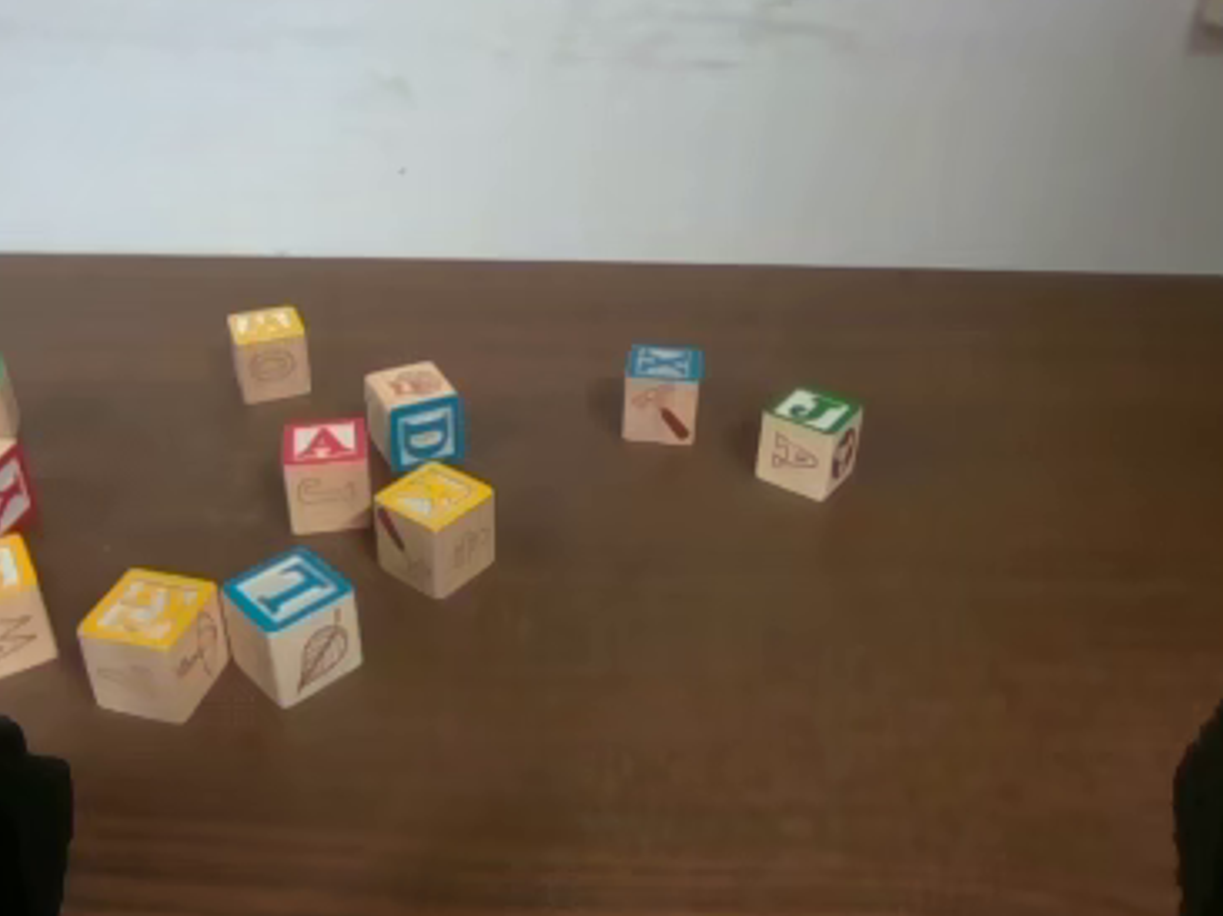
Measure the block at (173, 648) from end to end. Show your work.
Real span ≈ 4.4 cm
Edges: (82, 630), (229, 660)
Span in the image = √((229 − 82)² + (660 − 630)²) = 150 px
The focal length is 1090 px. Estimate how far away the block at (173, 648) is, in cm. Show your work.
Depth = focal length × real span ÷ span in the image = 1090 × 4.4 ÷ 150 = 32.0 cm
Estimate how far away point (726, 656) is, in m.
0.35
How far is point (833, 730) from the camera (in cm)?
32.5
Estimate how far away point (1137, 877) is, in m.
0.28
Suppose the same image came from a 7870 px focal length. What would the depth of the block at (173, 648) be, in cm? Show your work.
Depth = focal length × real span ÷ span in the image = 7870 × 4.4 ÷ 150 = 230.9 cm
